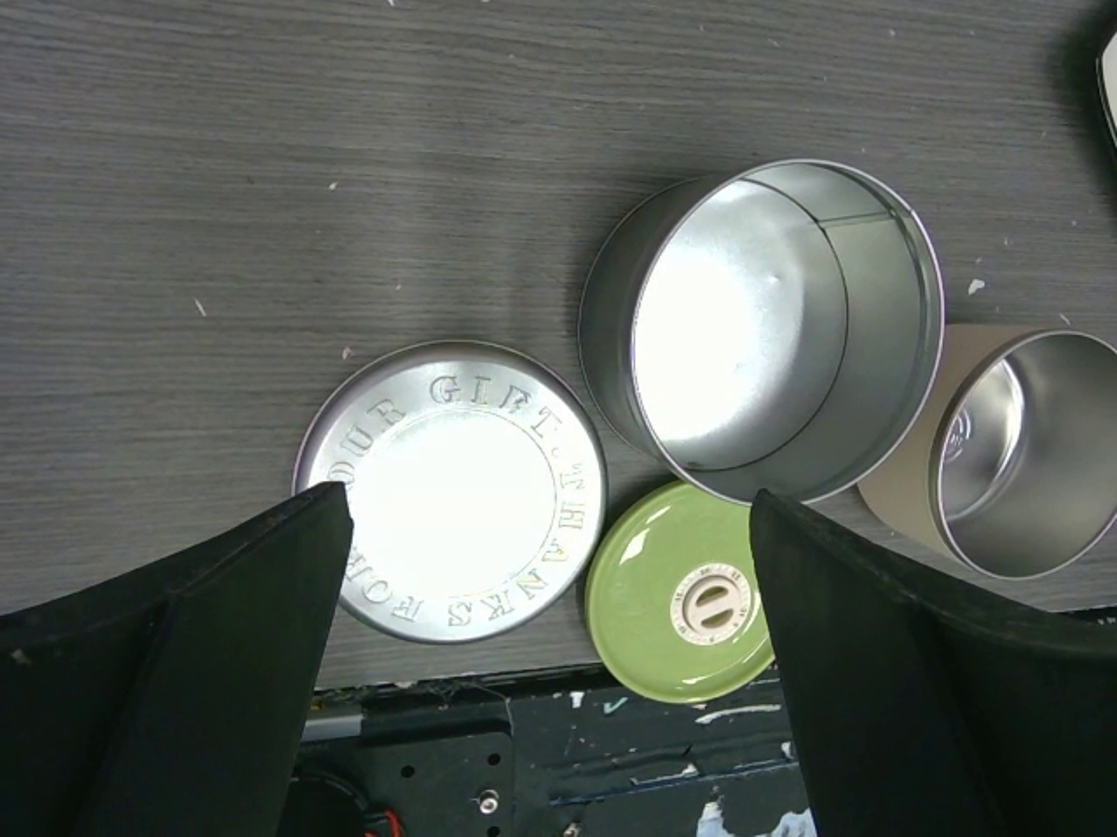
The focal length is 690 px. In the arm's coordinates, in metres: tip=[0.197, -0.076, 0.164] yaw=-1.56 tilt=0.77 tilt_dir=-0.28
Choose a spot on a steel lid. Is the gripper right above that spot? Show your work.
Steel lid: at (463, 452)
Where the gripper would land: (463, 412)
Error right in the picture ≈ 0.000 m
Error up in the picture ≈ -0.017 m
Picture right, in the arm's axes = (cos(yaw), sin(yaw)) = (cos(-1.56), sin(-1.56)) = (0.011, -1.000)
Picture up, in the arm's axes = (-sin(yaw), cos(yaw)) = (1.000, 0.011)
Move = error right × picture right + error up × picture up = 0.000 × (0.011, -1.000) + (-0.017) × (1.000, 0.011) = (-0.017, 0.000) m
New position = tip + move = (0.197, -0.076) + (-0.017, 0.000) = (0.180, -0.076) m
Distance to move = √((-0.017)² + 0.000²) = 0.017 m
Lined up (within 0.02 m)? 0.017 < 0.02, so yes
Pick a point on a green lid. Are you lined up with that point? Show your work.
Green lid: at (672, 600)
Where the gripper would land: (463, 412)
Error right in the picture ≈ 0.099 m
Error up in the picture ≈ -0.095 m
Picture right, in the arm's axes = (cos(yaw), sin(yaw)) = (cos(-1.56), sin(-1.56)) = (0.011, -1.000)
Picture up, in the arm's axes = (-sin(yaw), cos(yaw)) = (1.000, 0.011)
Move = error right × picture right + error up × picture up = 0.099 × (0.011, -1.000) + (-0.095) × (1.000, 0.011) = (-0.094, -0.100) m
New position = tip + move = (0.197, -0.076) + (-0.094, -0.100) = (0.103, -0.176) m
Distance to move = √((-0.094)² + (-0.100)²) = 0.137 m
Lined up (within 0.02 m)? 0.137 ≥ 0.02, so no
